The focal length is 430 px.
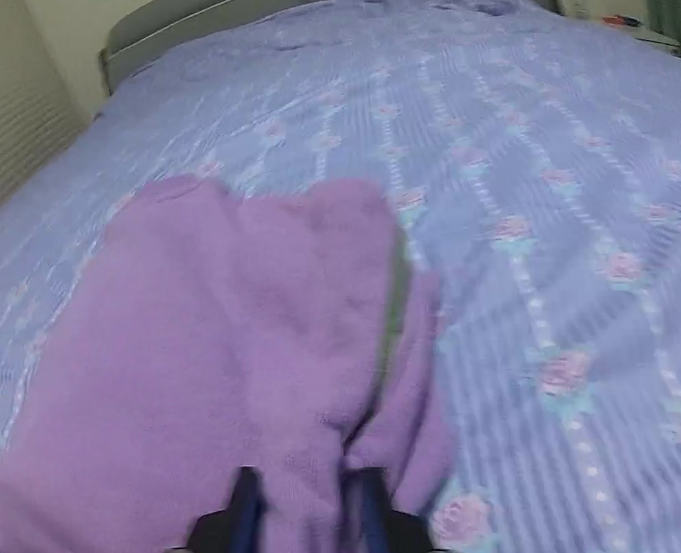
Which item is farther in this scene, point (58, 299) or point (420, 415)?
point (58, 299)

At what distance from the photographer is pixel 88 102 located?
1.79 m

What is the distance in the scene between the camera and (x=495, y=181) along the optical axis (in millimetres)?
226

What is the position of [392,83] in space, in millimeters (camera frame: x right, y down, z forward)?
(56, -204, 408)

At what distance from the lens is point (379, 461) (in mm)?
109

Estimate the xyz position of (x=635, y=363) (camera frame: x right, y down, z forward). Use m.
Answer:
(0.107, 0.025, 0.124)

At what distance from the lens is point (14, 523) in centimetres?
9.3

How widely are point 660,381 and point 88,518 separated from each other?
0.636ft

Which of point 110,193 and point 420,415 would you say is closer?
point 420,415

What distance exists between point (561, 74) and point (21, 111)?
6.739 feet

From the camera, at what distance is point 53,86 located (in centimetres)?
163.2

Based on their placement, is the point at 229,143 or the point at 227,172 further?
the point at 229,143

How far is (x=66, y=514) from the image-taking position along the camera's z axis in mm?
93

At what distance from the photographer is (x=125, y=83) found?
4.374 feet

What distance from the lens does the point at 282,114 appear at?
0.41 m

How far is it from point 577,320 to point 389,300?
0.07 meters

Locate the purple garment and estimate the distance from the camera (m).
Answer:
[212,363], 0.133 m

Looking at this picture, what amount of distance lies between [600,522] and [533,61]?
1.563ft
